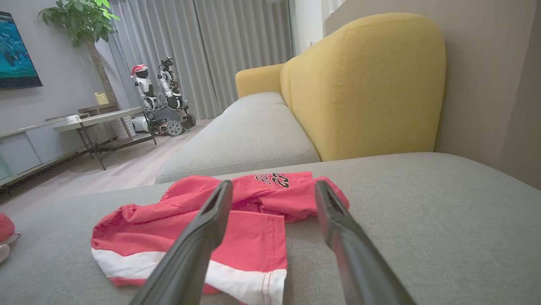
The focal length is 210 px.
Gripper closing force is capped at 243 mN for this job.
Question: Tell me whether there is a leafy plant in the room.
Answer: Yes, there is a leafy green plant at the upper left.

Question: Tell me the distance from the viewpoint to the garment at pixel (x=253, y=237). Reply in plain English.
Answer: 0.229 meters or so.

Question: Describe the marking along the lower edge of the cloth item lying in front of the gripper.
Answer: A broad white band

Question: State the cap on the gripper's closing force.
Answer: 243 mN

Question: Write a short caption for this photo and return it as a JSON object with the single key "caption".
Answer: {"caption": "A gripper reaches toward clothing on a sofa in a living room"}

